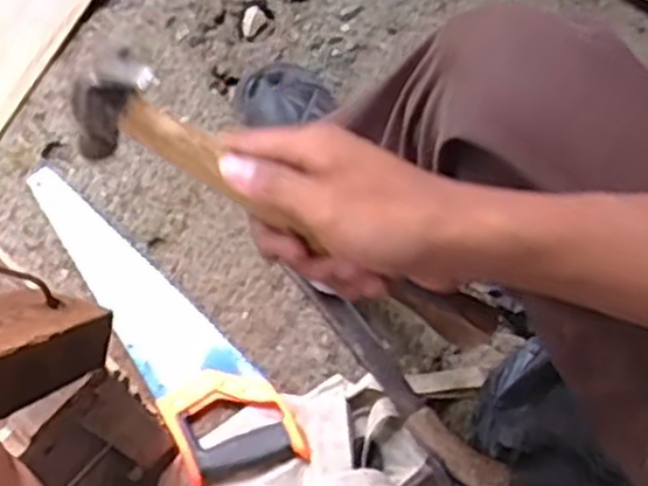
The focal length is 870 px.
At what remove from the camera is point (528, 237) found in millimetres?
405

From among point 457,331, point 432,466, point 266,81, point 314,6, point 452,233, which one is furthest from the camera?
point 314,6

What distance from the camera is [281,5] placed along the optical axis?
109.8cm

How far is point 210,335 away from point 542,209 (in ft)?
1.849

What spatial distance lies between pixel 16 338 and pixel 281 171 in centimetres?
14.7

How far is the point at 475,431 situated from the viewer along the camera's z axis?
0.899 meters

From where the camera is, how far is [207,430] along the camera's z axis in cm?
88.9

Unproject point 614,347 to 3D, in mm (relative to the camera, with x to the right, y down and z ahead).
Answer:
(164, 59, 494)

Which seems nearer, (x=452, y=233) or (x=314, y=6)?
(x=452, y=233)

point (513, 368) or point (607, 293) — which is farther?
point (513, 368)

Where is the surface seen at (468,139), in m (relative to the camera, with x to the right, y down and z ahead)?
(0.078, -0.056, 0.474)

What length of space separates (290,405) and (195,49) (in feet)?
1.520

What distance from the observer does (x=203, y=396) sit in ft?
2.950

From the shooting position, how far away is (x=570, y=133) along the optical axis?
0.461 metres

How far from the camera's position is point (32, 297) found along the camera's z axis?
44.6 cm

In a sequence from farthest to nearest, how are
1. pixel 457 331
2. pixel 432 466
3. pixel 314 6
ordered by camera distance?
pixel 314 6 → pixel 432 466 → pixel 457 331

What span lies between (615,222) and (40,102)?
781 mm

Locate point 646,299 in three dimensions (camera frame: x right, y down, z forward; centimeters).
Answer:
(15.1, 2.7, 41.2)

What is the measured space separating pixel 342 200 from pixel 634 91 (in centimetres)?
17.7

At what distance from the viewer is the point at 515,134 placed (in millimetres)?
467

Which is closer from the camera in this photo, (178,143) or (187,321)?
(178,143)

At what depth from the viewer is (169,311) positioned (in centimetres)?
92.5

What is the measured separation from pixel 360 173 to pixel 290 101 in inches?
22.81
